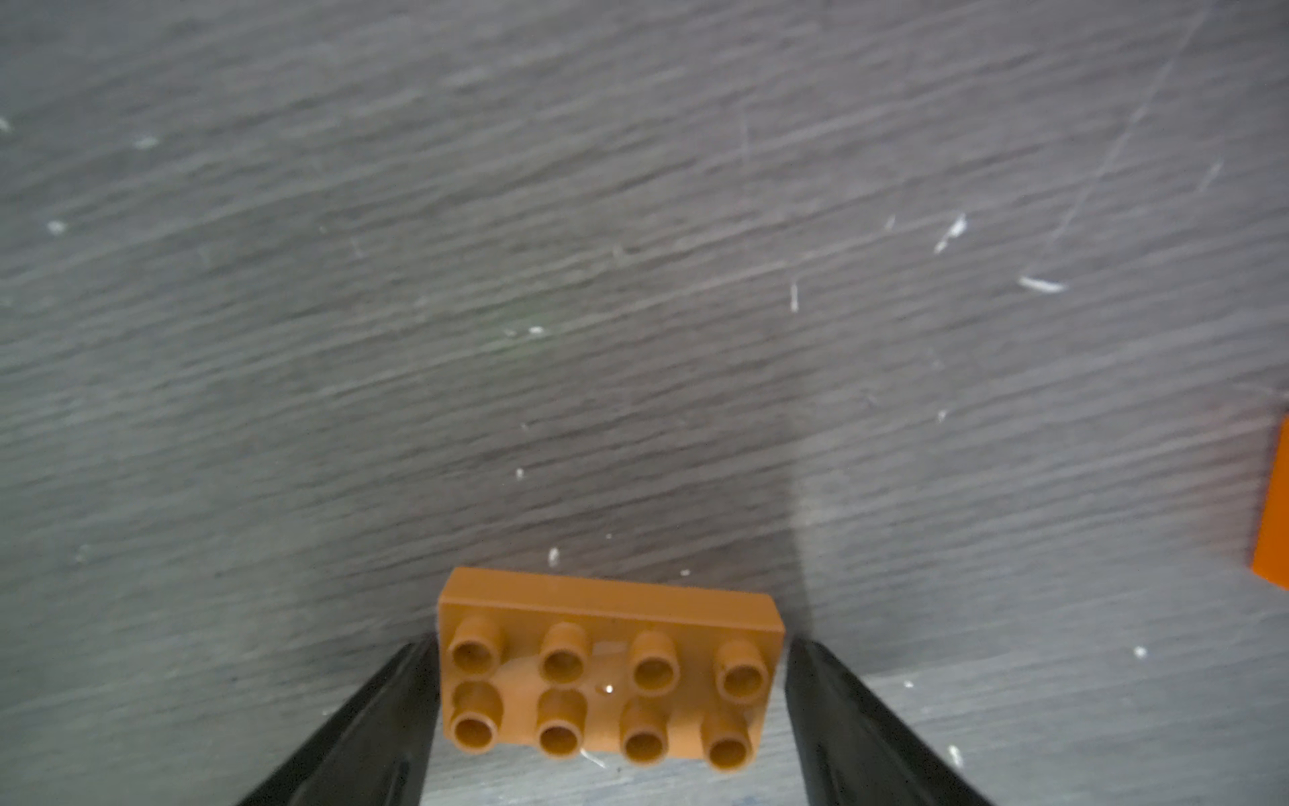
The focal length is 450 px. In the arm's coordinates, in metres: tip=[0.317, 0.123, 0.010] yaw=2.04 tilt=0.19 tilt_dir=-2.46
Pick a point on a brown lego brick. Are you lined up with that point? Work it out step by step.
Brown lego brick: at (606, 684)
Spot straight below the gripper: (630, 662)
Gap right in the image ≈ -0.004 m
Gap up in the image ≈ 0.004 m
Image right, in the arm's axes = (cos(yaw), sin(yaw)) = (cos(2.04), sin(2.04)) = (-0.452, 0.892)
Image up, in the arm's axes = (-sin(yaw), cos(yaw)) = (-0.892, -0.452)
Move = gap right × image right + gap up × image up = -0.004 × (-0.452, 0.892) + 0.004 × (-0.892, -0.452) = (-0.002, -0.005) m
Goal = tip + move = (0.317, 0.123) + (-0.002, -0.005) = (0.315, 0.118) m
Distance to move = √((-0.002)² + (-0.005)²) = 0.005 m
Lined up (within 0.02 m)? 0.005 < 0.02, so yes
